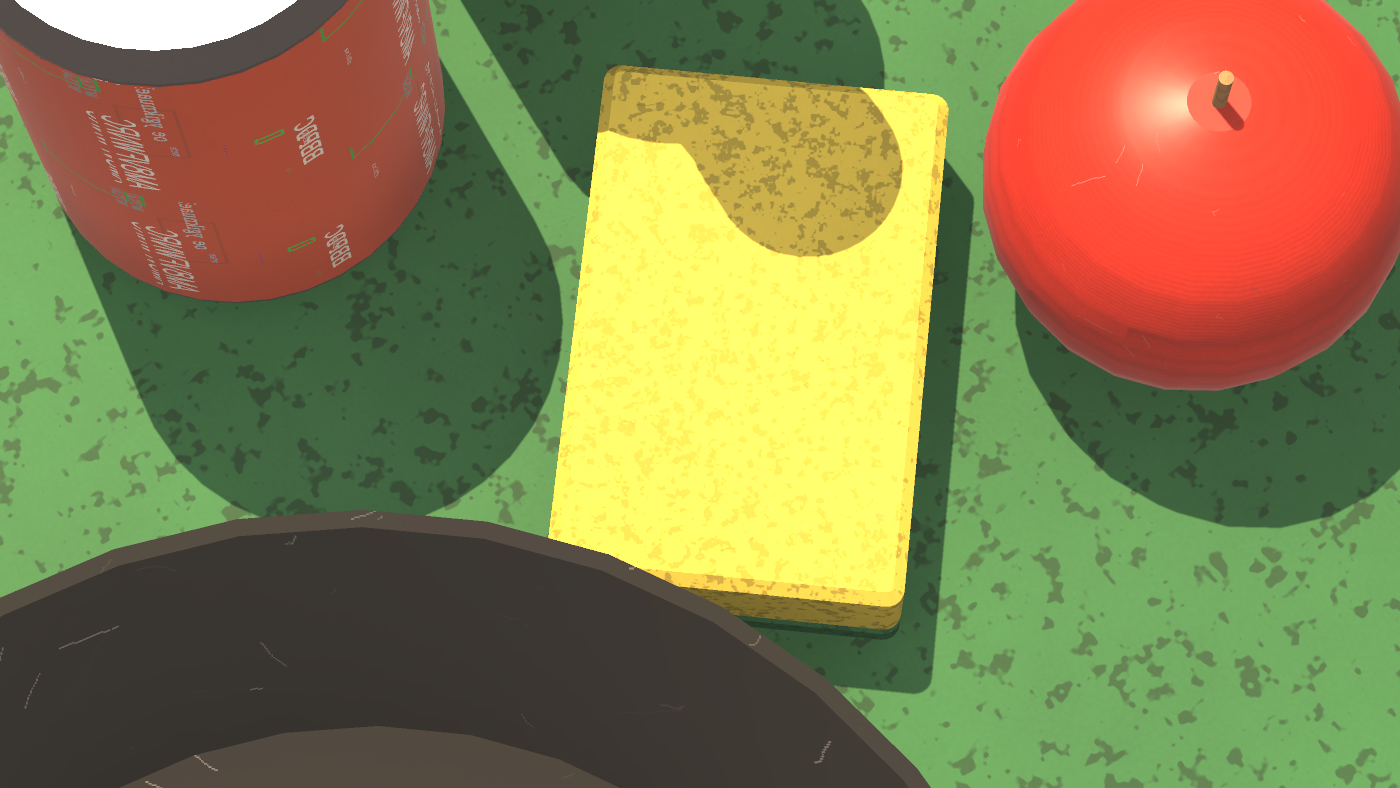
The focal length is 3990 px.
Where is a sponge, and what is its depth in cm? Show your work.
Position in the image: (754, 342)
Edge pixels: (722, 606), (771, 79)
Apparent span = √((771 - 722)² + (606 - 79)²) = 529 px
Actual span ≈ 9.5 cm
Depth = focal length × actual span / apparent span = 3990 × 9.5 / 529 = 71.7 cm
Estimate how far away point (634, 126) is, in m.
0.704
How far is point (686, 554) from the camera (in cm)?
68.0
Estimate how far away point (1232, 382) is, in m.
0.682
